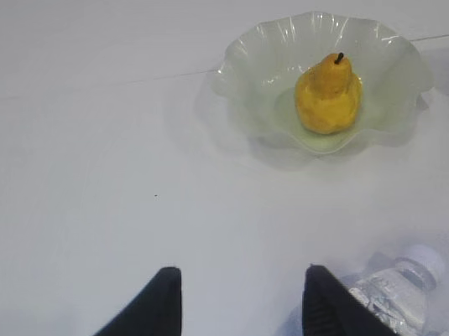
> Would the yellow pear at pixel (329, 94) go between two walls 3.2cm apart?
no
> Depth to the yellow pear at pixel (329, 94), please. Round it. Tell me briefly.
The depth of the yellow pear at pixel (329, 94) is 40cm.
